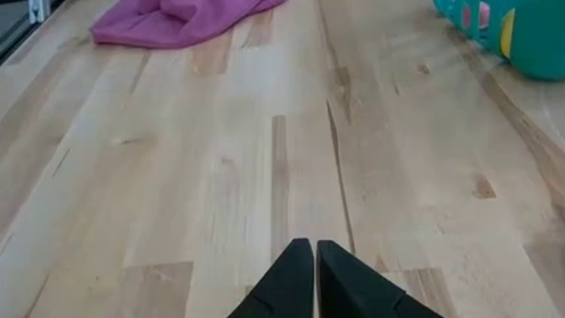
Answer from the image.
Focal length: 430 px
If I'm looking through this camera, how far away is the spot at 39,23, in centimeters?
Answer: 60.1
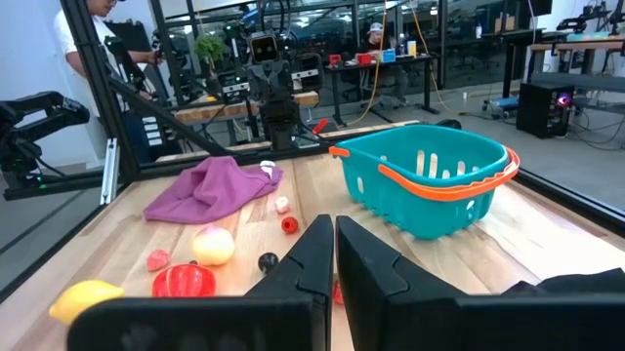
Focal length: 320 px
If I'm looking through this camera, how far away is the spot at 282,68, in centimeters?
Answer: 54.9
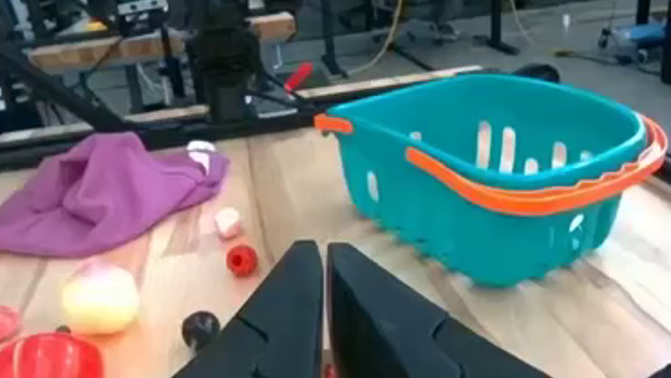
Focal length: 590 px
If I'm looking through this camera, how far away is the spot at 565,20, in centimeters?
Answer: 521.2
